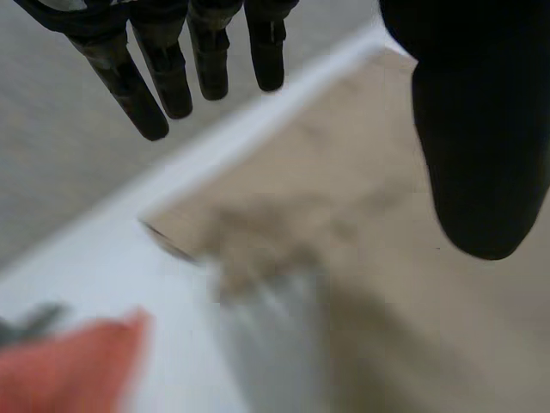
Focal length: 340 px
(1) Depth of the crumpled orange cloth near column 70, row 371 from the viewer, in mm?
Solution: 281 mm
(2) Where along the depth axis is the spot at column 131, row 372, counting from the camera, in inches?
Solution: 10.7 in
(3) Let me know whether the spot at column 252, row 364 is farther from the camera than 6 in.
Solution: yes
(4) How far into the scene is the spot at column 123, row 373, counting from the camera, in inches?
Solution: 10.8 in
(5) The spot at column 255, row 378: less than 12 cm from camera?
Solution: no
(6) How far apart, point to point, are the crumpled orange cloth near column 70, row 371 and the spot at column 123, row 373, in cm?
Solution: 4.9 cm
